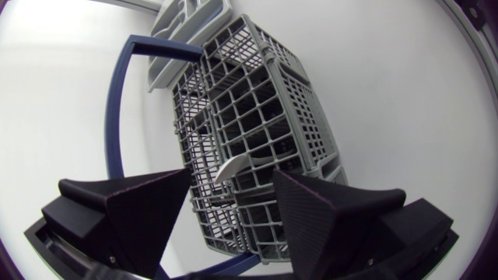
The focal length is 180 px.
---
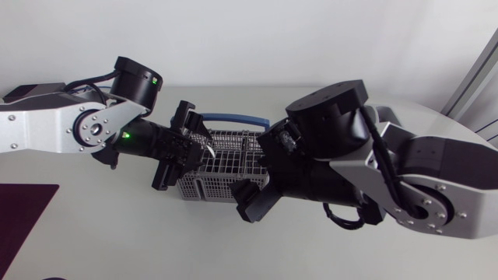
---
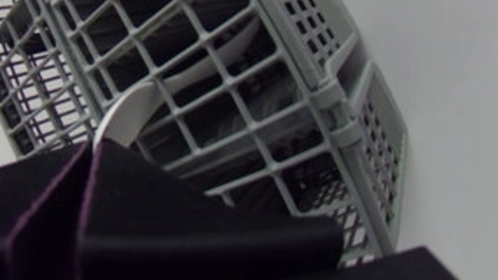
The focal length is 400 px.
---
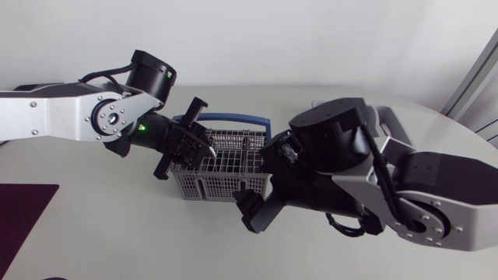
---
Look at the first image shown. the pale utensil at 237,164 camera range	13.4cm
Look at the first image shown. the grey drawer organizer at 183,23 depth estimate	37.9cm
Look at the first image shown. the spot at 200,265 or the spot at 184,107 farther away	the spot at 200,265
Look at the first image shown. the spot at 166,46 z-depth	15.1cm
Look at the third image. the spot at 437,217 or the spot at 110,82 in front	the spot at 110,82
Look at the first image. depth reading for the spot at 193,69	19.2cm
